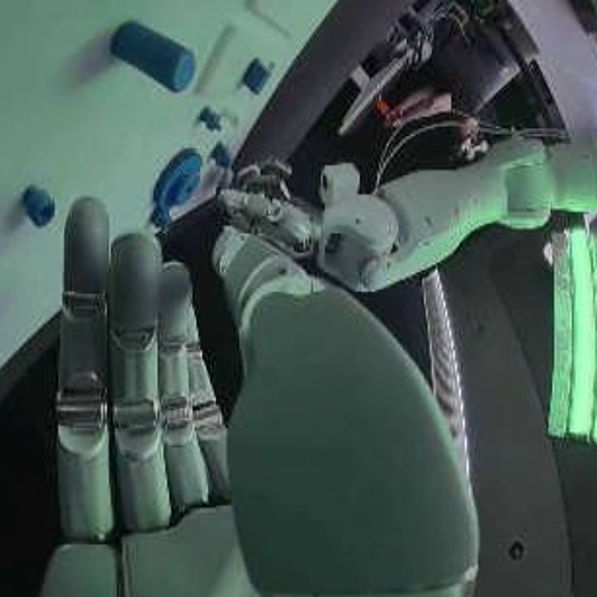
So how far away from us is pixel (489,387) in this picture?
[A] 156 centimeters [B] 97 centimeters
A
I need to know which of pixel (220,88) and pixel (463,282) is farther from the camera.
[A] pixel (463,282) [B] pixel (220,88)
A
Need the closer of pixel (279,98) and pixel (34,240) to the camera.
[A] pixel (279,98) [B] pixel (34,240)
B
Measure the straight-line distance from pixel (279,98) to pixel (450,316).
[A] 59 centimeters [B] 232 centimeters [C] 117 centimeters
B
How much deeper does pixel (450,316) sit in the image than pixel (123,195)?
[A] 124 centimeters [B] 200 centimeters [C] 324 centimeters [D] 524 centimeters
B
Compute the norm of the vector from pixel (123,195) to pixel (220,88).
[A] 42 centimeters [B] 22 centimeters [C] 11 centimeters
C
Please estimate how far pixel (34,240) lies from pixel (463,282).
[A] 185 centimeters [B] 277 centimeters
B
